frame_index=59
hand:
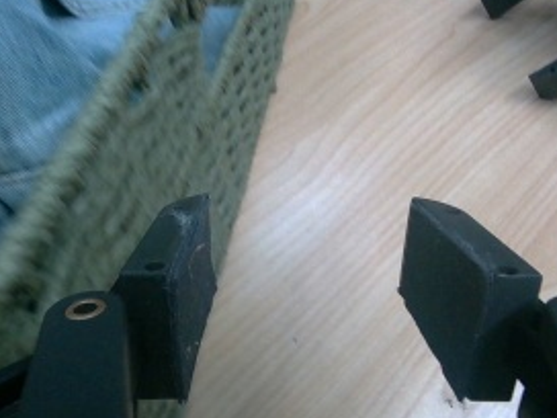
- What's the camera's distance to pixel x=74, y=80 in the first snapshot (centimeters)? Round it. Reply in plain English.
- 15 centimeters or so.
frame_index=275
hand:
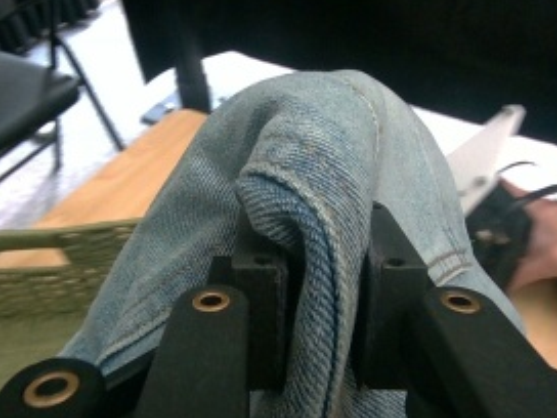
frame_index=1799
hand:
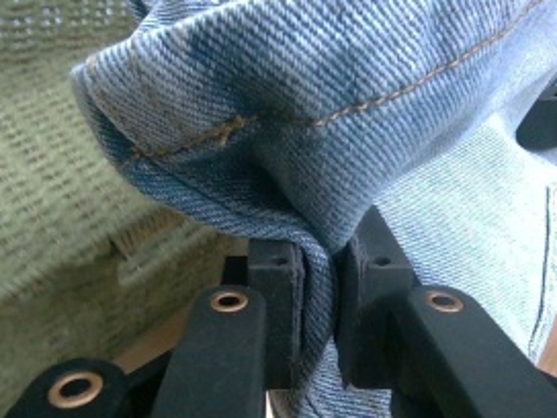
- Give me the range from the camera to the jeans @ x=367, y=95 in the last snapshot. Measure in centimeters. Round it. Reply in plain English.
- 7 centimeters from the camera.
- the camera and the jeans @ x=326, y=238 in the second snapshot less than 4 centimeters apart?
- Nope
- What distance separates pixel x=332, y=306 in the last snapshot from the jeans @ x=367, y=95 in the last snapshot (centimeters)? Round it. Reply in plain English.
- Looks like 4 centimeters.
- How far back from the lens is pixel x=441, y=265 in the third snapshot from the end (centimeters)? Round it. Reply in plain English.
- Close to 9 centimeters.
